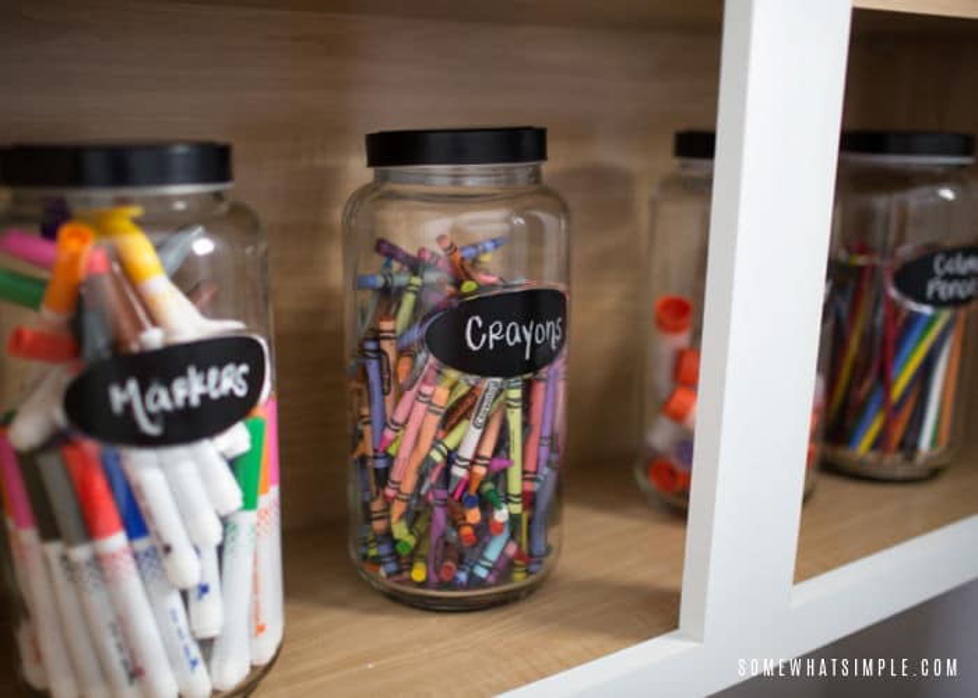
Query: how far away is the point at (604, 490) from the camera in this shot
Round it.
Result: Roughly 36 in.
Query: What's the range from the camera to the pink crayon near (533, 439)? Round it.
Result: Roughly 30 in.
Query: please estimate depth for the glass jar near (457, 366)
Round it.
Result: Roughly 28 in.
